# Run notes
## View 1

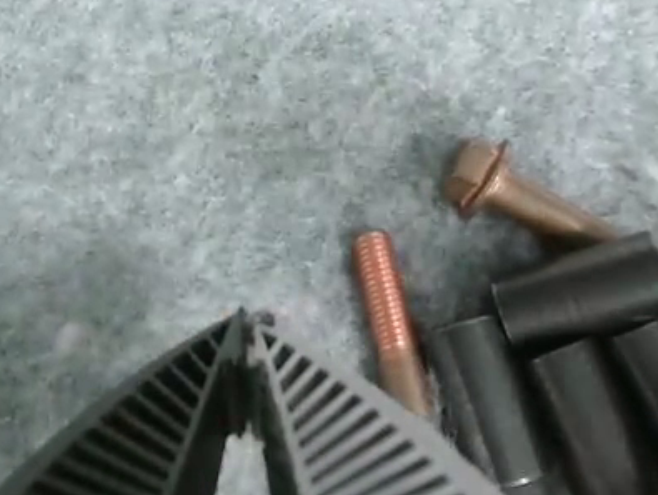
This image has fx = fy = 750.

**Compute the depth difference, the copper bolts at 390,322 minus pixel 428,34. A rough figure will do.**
About -26 mm

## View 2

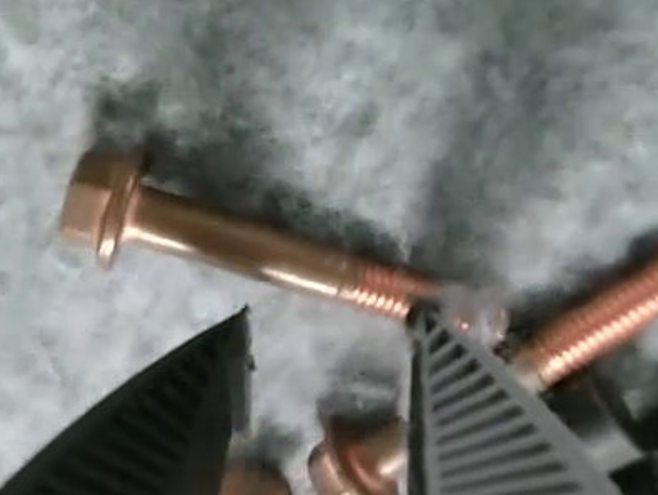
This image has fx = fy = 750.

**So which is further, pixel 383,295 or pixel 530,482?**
Pixel 383,295

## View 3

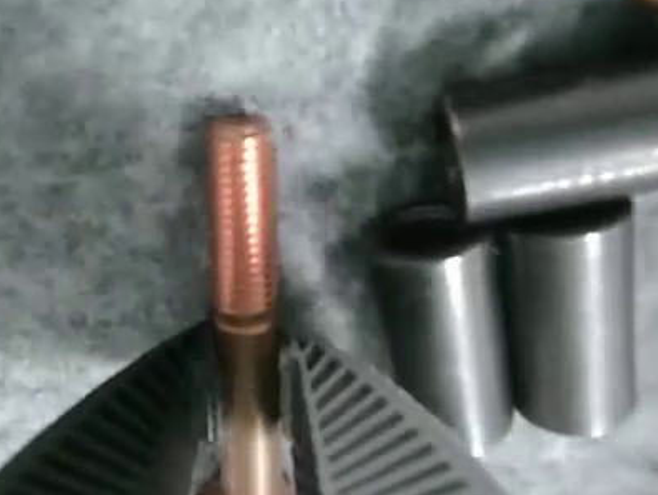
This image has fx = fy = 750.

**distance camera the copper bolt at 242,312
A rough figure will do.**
About 106 mm

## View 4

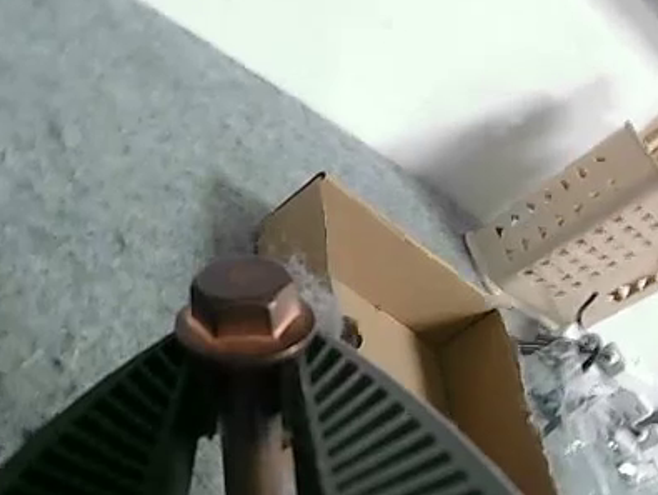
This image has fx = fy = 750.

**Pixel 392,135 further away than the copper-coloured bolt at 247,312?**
Yes

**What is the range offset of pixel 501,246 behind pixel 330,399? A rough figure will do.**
About 547 mm

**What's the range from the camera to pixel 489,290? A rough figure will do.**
About 621 mm

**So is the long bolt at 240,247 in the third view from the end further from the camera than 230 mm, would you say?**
No

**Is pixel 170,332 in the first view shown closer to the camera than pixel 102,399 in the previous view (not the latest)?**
No

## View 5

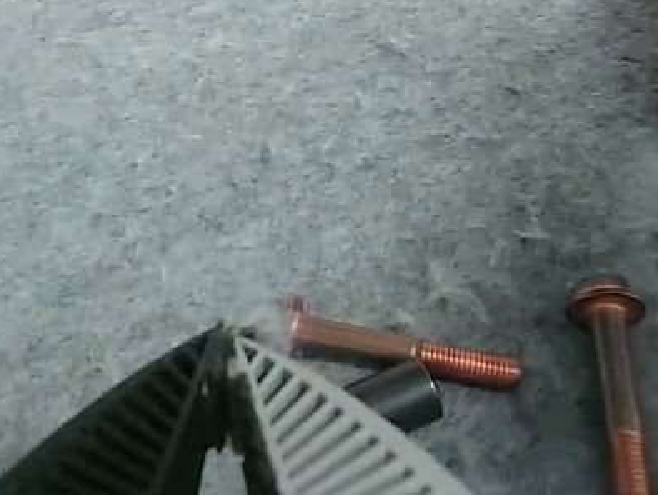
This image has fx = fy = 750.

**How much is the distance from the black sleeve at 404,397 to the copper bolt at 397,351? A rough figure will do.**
About 19 mm

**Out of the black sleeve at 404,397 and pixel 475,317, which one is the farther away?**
Pixel 475,317

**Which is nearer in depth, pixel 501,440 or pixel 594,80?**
Pixel 501,440

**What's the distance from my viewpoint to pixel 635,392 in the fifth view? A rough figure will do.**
About 204 mm

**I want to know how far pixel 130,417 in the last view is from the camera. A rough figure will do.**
About 103 mm

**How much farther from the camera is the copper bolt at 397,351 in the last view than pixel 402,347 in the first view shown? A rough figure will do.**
50 mm

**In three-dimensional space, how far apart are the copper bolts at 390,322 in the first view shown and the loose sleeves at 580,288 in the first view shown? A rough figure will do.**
About 39 mm

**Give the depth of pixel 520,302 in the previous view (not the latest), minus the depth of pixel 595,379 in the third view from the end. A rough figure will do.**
555 mm

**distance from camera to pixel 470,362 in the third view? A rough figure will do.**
About 102 mm

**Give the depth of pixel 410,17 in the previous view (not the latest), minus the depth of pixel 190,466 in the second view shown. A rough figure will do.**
432 mm

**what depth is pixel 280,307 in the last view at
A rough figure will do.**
About 233 mm

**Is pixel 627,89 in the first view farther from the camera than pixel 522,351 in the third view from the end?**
Yes

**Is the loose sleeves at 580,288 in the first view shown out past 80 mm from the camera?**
Yes

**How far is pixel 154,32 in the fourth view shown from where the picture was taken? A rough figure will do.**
About 409 mm

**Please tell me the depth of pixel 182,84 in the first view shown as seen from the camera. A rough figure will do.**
About 183 mm

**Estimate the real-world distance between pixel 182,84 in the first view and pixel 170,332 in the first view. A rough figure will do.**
About 62 mm

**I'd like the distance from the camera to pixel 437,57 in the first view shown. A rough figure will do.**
About 189 mm

